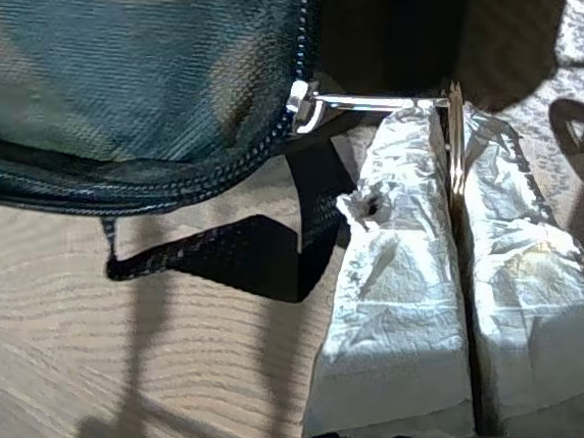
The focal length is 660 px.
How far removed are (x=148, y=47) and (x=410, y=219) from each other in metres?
0.083

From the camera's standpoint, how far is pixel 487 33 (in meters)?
0.251

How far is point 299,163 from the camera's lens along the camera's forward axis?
30.6cm

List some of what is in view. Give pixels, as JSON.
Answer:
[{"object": "zip ring", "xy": [454, 141]}]

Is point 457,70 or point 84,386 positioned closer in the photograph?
point 457,70

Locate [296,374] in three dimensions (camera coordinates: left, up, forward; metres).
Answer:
(-0.004, -0.081, 0.357)

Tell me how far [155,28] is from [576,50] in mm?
167

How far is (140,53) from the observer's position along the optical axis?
5.80 inches

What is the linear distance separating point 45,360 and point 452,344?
0.434 metres

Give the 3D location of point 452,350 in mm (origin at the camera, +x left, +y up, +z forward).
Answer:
(-18, -15, 74)

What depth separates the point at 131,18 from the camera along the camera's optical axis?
145 millimetres

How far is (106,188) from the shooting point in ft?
0.541

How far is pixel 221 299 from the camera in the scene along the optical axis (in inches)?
14.44

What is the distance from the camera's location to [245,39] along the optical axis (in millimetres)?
137

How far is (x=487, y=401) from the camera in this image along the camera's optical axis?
7.3cm

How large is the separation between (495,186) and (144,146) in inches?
3.64

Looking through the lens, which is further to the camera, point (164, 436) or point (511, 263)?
point (164, 436)

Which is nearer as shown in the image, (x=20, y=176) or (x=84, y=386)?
(x=20, y=176)
